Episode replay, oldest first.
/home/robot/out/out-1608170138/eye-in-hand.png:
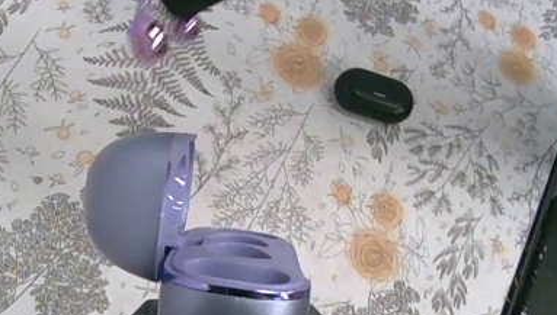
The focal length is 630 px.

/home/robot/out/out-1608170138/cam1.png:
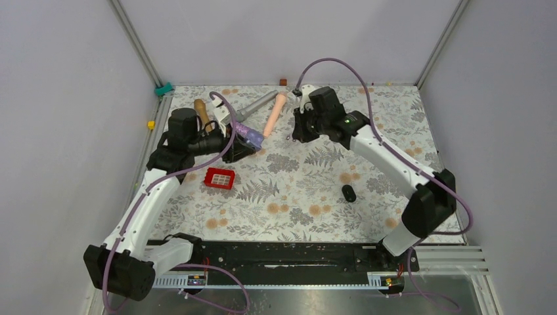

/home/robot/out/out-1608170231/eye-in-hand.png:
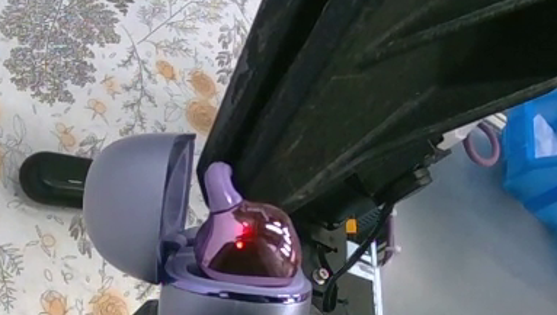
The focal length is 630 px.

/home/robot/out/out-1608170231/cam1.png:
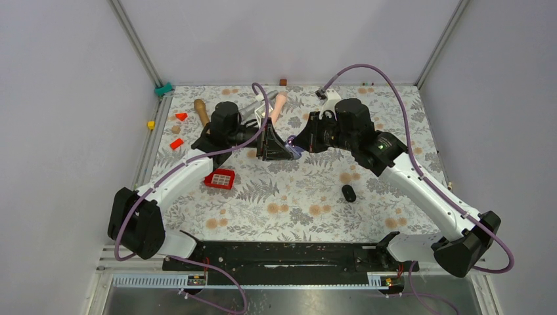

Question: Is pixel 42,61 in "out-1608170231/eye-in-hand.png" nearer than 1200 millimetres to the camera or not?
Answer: Yes.

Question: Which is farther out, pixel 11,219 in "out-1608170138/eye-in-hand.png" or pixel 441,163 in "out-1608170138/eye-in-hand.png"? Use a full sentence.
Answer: Checking pixel 11,219 in "out-1608170138/eye-in-hand.png" against pixel 441,163 in "out-1608170138/eye-in-hand.png", the farther from the camera turns out to be pixel 441,163 in "out-1608170138/eye-in-hand.png".

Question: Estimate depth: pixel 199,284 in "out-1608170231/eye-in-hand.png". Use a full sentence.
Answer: In camera coordinates, pixel 199,284 in "out-1608170231/eye-in-hand.png" has a depth of 101 millimetres.

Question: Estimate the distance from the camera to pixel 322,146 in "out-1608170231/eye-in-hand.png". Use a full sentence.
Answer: The picture puts pixel 322,146 in "out-1608170231/eye-in-hand.png" at a depth of 112 millimetres.

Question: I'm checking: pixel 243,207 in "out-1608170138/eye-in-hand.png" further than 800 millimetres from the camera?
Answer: No.

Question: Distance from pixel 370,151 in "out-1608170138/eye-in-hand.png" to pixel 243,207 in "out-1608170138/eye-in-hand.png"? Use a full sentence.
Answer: Measured point to point, pixel 243,207 in "out-1608170138/eye-in-hand.png" and pixel 370,151 in "out-1608170138/eye-in-hand.png" are 122 millimetres apart.

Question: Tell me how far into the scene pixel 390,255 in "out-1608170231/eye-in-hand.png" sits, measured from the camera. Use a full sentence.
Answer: Looking through the camera, pixel 390,255 in "out-1608170231/eye-in-hand.png" is about 627 millimetres away.

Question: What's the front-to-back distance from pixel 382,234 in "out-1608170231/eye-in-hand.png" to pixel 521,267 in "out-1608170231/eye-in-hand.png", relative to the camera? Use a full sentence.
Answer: From the camera, pixel 521,267 in "out-1608170231/eye-in-hand.png" is more distant than pixel 382,234 in "out-1608170231/eye-in-hand.png" by 139 millimetres.

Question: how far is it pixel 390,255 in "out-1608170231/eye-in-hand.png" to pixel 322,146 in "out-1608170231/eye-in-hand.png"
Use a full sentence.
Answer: The actual distance between pixel 390,255 in "out-1608170231/eye-in-hand.png" and pixel 322,146 in "out-1608170231/eye-in-hand.png" is close to 535 millimetres.

